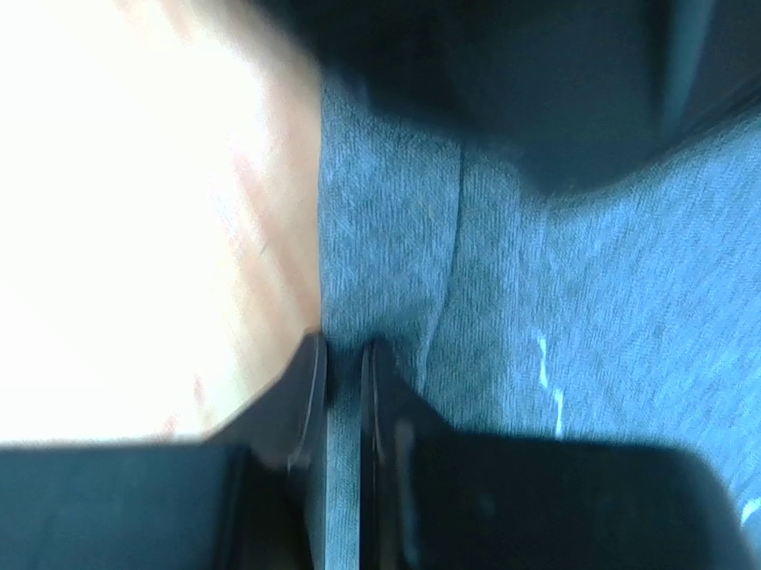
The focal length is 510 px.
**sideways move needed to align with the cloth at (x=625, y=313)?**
right: 9.6 cm

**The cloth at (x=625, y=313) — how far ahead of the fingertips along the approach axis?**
approx. 2.0 cm

